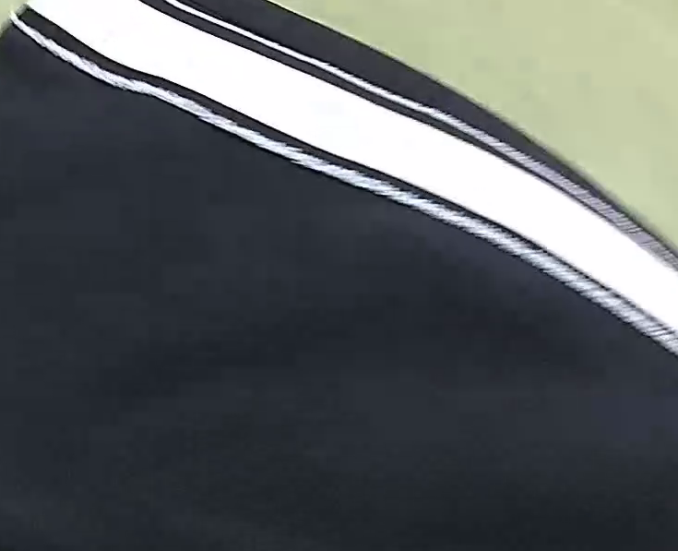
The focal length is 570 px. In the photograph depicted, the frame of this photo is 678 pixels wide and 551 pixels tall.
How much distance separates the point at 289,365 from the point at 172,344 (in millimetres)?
34

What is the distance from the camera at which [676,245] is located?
271 mm

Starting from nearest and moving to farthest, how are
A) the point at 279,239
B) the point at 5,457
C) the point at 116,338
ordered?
1. the point at 5,457
2. the point at 116,338
3. the point at 279,239

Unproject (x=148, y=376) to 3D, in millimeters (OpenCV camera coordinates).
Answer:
(-53, 25, 149)

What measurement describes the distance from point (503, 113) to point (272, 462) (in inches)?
9.10

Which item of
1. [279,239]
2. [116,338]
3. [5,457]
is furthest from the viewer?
[279,239]

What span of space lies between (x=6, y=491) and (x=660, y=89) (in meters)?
0.508

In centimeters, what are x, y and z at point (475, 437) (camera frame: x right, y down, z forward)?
(3.9, 4.5, 15.4)

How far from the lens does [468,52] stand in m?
0.332

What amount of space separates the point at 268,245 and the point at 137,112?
9.0 cm

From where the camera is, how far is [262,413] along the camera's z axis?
0.149 metres

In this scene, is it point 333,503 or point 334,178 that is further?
point 334,178

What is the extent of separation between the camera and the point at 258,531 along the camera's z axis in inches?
5.13

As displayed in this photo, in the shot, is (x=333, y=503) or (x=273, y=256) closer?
(x=333, y=503)

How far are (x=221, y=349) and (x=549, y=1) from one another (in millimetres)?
462

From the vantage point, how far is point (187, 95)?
8.89 inches

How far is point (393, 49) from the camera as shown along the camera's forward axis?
0.307 metres

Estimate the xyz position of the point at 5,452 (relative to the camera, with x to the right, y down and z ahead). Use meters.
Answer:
(-0.090, 0.040, 0.128)

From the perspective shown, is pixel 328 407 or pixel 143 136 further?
pixel 143 136

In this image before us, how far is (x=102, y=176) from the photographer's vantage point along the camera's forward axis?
0.625ft

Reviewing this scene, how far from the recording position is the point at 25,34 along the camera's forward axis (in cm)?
24.8

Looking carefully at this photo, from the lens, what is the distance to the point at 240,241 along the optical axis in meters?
0.180

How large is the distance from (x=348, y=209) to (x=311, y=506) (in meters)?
0.102
